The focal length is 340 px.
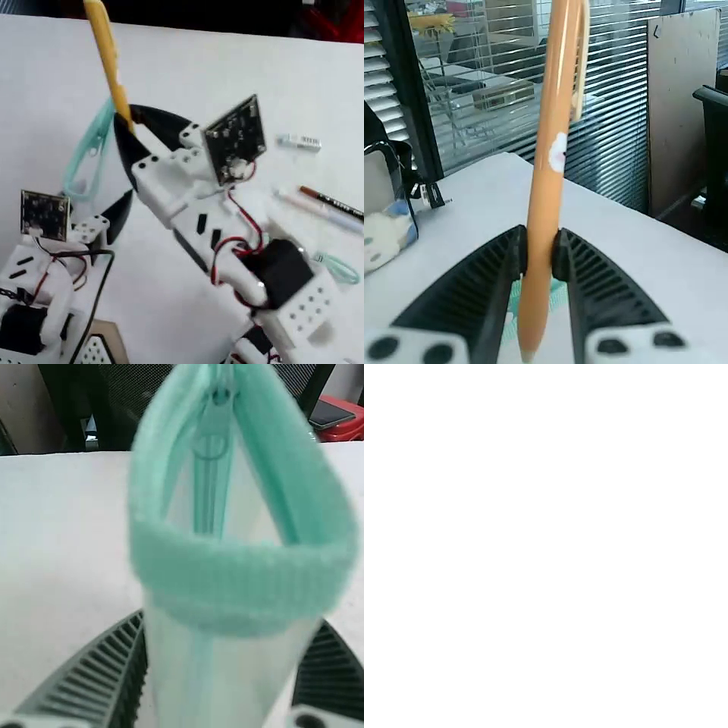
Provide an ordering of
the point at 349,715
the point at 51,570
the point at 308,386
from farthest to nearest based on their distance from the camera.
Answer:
the point at 308,386
the point at 51,570
the point at 349,715

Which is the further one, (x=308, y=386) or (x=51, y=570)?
(x=308, y=386)

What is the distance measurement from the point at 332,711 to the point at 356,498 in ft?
1.24

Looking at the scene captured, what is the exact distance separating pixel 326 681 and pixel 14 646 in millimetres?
249

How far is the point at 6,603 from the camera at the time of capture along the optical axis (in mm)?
298

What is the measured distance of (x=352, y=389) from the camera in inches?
66.42

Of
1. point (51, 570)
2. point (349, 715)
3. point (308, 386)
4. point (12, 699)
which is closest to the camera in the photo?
point (349, 715)

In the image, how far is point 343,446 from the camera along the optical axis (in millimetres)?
498

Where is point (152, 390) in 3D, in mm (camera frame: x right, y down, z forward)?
(-51, -264, 582)

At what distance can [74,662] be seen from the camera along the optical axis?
9.3 centimetres

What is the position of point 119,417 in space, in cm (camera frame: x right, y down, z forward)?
(-11.8, -24.1, 64.6)

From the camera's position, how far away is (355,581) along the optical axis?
313 millimetres

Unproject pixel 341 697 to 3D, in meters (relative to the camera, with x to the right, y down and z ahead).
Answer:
(0.039, 0.037, 0.085)

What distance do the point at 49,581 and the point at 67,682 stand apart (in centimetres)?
24.8

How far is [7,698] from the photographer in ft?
0.78

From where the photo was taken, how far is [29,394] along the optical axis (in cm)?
114.0

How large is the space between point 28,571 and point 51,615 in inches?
2.49

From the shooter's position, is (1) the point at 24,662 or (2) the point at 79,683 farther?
(1) the point at 24,662

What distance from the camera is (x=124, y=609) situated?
0.29m

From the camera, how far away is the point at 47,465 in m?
0.46

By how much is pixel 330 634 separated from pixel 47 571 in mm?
279

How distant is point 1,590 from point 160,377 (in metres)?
0.42

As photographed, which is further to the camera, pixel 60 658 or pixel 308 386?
pixel 308 386
